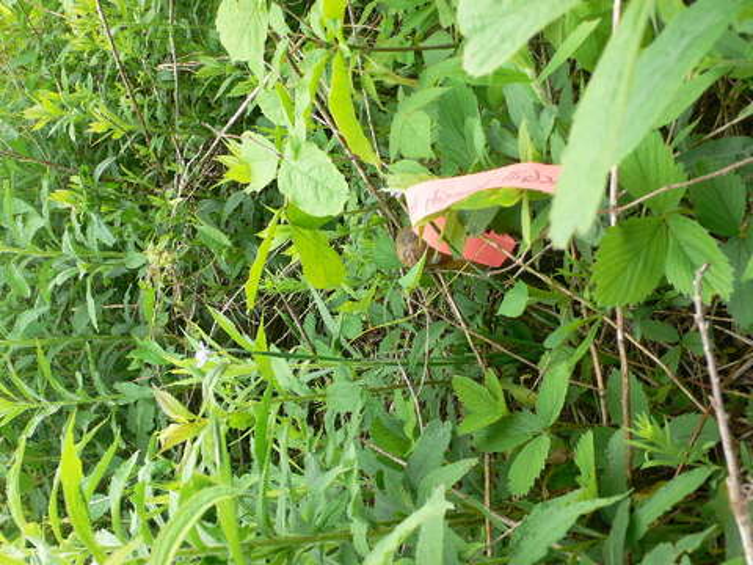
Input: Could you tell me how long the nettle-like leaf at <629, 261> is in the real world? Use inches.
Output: Roughly 2.5 in.
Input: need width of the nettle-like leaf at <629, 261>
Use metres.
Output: Roughly 0.044 m.
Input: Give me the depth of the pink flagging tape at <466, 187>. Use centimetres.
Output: Roughly 79.1 cm.
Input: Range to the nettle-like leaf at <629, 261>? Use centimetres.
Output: Roughly 75.9 cm.
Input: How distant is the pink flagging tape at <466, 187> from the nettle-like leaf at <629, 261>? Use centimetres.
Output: Roughly 11.8 cm.
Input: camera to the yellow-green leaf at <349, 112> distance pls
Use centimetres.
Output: Roughly 83.8 cm.
